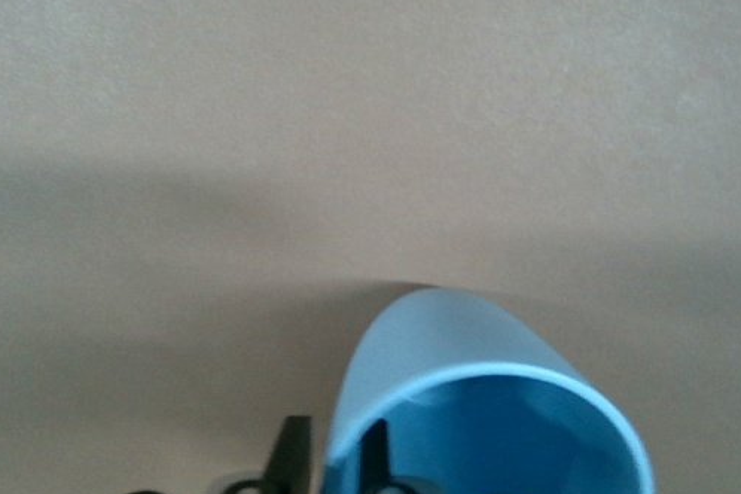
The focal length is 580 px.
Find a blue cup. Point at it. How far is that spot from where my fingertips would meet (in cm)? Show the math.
Where the fingertips would meet: pixel (334, 474), depth: about 16.4 cm
Blue cup: pixel (493, 417), depth: about 20.7 cm
Forward = object depth - fingertip depth = 20.7 - 16.4 = 4.3 cm
Right of the fingertips: about 5.4 cm
Down from the fingertips: about -0.4 cm
Total distance = sqrt(forward^2 + right^2 + down^2) = sqrt(4.3^2 + 5.4^2 + (-0.4)^2) = 6.9 cm
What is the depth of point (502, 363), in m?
0.134
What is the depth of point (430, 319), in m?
0.176
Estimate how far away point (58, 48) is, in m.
0.197
